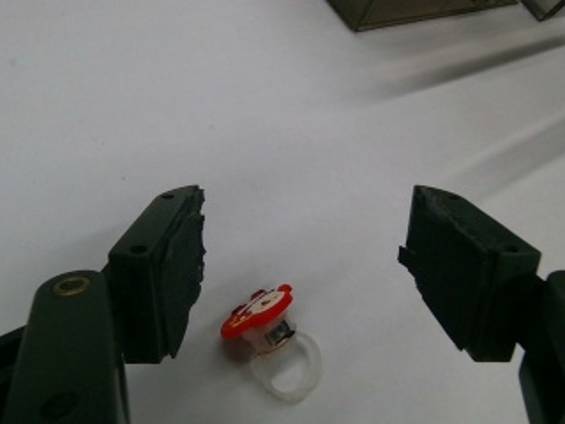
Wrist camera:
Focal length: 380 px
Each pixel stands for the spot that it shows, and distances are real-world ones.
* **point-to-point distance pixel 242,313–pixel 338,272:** 4.4 centimeters
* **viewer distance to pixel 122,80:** 15.8 centimeters
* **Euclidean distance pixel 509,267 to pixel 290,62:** 16.1 centimeters
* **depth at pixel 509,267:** 6.2 centimeters
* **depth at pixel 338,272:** 14.6 centimeters
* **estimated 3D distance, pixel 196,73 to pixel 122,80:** 3.2 centimeters
